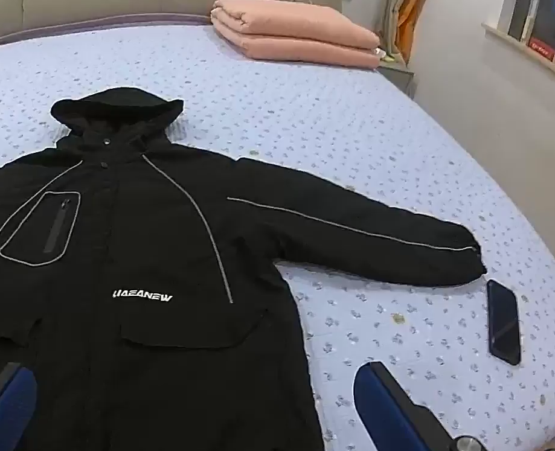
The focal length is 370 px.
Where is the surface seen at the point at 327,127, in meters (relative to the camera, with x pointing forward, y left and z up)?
(0.939, -0.135, 0.254)

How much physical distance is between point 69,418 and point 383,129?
3.288 feet

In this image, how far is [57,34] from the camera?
4.419ft

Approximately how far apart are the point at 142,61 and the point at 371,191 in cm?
87.9

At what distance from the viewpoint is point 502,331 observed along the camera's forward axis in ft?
1.790

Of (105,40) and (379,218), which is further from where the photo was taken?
(105,40)

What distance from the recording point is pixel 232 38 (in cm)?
132.3

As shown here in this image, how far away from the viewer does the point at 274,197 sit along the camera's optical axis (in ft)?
2.060

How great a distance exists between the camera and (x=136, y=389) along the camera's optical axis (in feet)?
1.119

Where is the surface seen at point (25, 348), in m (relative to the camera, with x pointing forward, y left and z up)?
(0.339, 0.287, -0.140)

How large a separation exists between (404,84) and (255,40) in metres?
1.245

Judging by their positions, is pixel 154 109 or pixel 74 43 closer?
pixel 154 109

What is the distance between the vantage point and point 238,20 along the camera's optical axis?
128.8 cm

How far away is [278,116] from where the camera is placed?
93.6 cm

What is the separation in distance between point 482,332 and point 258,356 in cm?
40.2

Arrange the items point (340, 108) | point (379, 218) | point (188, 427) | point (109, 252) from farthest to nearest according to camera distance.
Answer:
point (340, 108) > point (379, 218) > point (109, 252) > point (188, 427)

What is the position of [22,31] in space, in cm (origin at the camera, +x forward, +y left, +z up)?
(129.1, 112.9, 99.2)

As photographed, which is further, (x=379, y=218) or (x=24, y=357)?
(x=379, y=218)

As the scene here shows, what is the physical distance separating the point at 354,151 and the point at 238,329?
585 mm

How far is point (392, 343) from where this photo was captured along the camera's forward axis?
19.31 inches

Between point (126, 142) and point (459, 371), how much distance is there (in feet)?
2.298

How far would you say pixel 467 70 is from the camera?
1.696 m

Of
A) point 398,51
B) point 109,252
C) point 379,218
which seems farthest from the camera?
point 398,51
